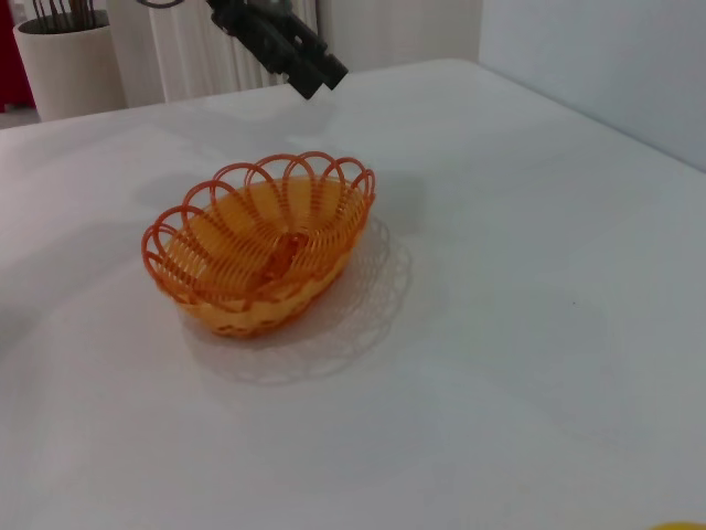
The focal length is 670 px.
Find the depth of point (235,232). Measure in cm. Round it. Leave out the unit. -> 43
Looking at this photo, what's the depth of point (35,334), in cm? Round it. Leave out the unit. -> 38
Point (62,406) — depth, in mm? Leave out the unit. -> 328
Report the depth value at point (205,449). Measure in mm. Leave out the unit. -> 300
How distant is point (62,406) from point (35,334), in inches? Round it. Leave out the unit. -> 3
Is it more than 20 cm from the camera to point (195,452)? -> yes
